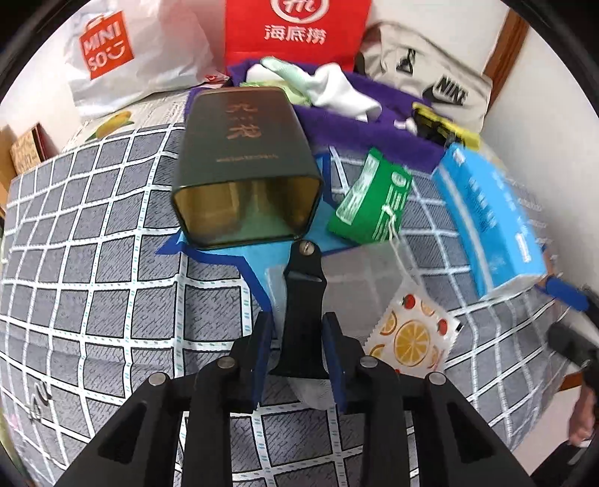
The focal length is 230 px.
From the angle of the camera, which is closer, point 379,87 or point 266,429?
point 266,429

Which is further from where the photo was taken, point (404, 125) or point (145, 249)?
point (404, 125)

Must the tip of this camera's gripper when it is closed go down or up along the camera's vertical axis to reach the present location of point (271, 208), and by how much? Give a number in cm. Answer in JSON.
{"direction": "up", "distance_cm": 6.4}

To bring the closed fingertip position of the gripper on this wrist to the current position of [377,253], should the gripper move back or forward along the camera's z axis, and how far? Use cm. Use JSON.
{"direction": "forward", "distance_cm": 3.1}

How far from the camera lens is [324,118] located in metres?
0.183

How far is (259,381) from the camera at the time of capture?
0.076 meters

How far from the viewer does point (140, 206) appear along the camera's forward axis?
0.145 metres

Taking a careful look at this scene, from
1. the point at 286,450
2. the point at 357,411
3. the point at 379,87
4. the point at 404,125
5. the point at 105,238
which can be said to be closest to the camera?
the point at 357,411

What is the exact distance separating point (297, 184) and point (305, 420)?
0.420 ft

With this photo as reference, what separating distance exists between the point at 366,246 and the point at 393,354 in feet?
0.258

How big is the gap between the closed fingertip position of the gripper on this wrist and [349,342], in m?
0.044

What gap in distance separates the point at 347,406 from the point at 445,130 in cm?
28.9

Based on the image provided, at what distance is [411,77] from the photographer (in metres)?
0.277

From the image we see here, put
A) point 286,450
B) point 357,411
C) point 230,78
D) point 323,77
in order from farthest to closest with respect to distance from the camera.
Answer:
1. point 230,78
2. point 323,77
3. point 286,450
4. point 357,411

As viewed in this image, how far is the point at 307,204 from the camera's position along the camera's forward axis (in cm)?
12.9

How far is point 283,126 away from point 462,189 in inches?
7.25

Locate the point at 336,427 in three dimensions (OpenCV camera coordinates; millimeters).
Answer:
(23, 97, 106)

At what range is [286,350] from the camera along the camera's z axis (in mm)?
111

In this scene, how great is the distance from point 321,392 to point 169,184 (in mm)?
185

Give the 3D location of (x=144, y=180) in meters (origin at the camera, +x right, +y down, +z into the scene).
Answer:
(-0.126, -0.067, 0.154)

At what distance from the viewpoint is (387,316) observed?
12.8 cm

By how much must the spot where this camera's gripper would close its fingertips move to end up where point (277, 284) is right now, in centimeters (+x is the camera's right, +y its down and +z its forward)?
(-1.1, -2.0, 1.1)

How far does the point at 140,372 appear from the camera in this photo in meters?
0.099

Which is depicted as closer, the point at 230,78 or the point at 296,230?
the point at 296,230

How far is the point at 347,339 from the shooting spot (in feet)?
0.313

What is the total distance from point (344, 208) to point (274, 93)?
0.110 m

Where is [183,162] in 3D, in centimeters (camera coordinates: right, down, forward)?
(-5.8, -5.0, 10.1)
